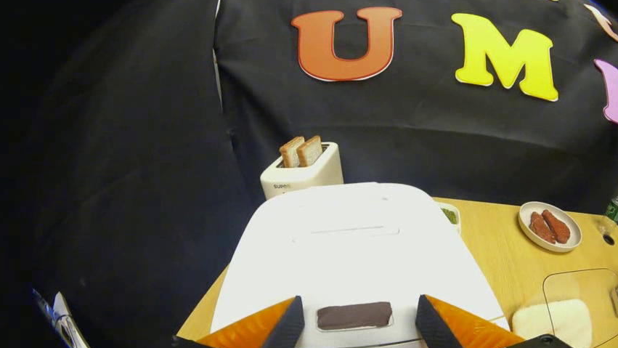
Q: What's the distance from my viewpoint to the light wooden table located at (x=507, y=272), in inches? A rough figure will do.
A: 11 inches
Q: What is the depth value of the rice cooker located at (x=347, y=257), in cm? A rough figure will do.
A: 18 centimetres
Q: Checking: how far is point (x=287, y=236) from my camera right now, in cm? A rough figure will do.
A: 22 centimetres
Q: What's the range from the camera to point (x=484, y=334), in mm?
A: 61 millimetres
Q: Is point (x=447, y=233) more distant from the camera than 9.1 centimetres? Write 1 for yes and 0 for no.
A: 1
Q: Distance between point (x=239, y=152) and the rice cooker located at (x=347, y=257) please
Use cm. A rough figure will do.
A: 67 centimetres
